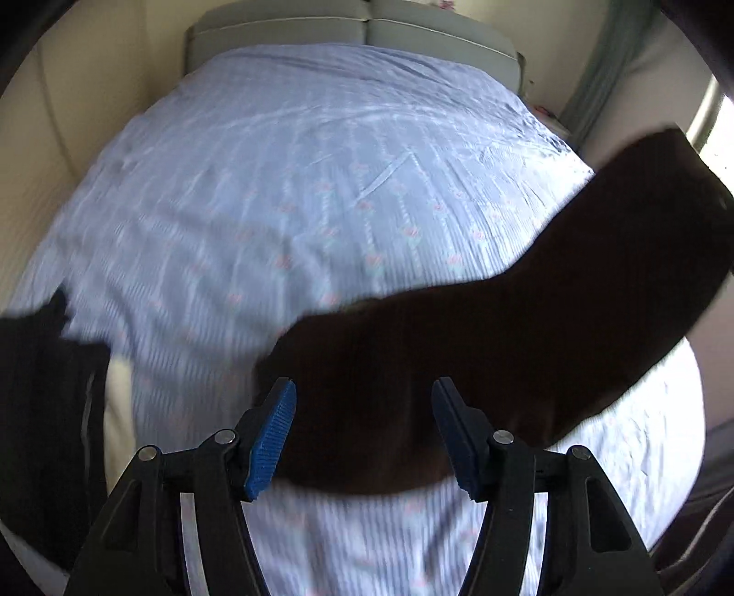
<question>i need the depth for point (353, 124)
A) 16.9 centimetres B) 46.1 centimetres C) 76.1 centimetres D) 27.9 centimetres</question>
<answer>B)</answer>
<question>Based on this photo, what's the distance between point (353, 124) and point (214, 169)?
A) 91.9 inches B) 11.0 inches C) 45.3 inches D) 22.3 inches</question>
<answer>B)</answer>
